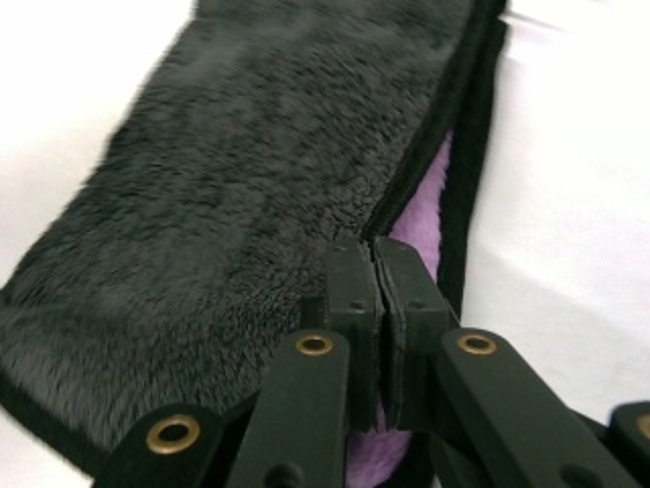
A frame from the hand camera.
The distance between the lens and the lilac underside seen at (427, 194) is 6 in.
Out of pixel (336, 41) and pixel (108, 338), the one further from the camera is pixel (336, 41).
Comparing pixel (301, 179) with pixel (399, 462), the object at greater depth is pixel (301, 179).
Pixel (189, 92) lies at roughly 7 in from the camera.
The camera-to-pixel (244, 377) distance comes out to 4 in.
